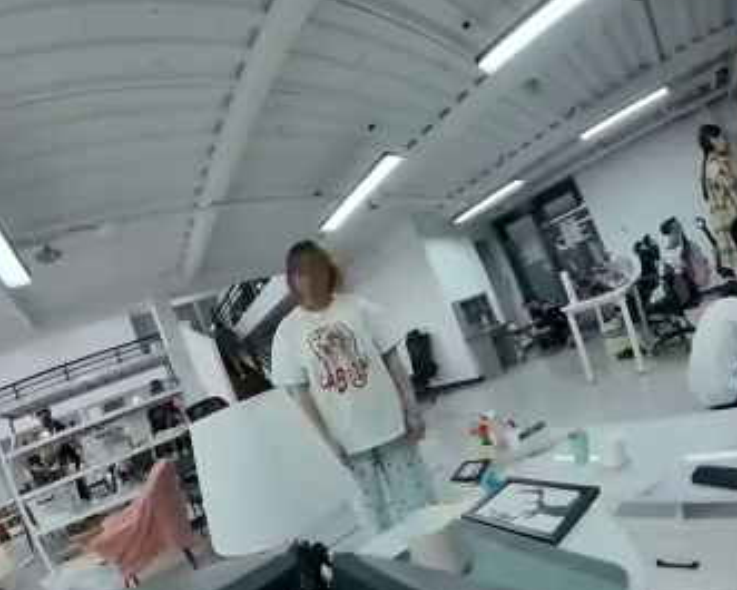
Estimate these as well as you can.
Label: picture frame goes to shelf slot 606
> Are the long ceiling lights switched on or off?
Switched on
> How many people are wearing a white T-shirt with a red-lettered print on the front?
There is one person wearing a shirt like that.
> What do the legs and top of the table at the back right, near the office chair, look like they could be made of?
The legs look like white-painted metal, and the top looks like a white board.
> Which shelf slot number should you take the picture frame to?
Slot 606
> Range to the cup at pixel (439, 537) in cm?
I'd say 38.6cm.
